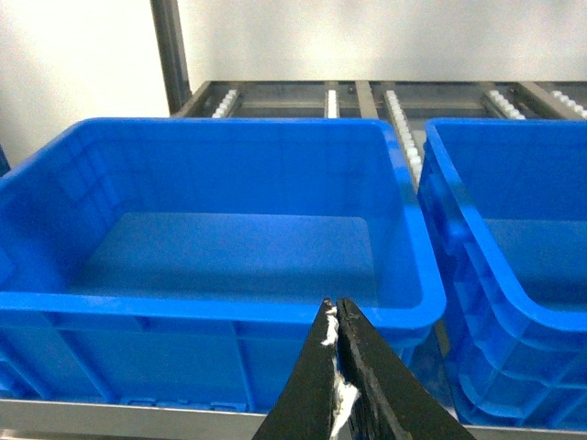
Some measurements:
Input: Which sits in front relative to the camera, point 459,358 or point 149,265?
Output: point 459,358
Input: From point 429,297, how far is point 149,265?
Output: 39.2 cm
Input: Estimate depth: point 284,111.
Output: 108.9 cm
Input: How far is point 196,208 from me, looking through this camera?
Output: 57.9 cm
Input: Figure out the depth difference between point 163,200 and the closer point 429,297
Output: 32.2 cm
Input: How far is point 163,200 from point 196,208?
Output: 5.2 cm
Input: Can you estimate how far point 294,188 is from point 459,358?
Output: 31.0 cm
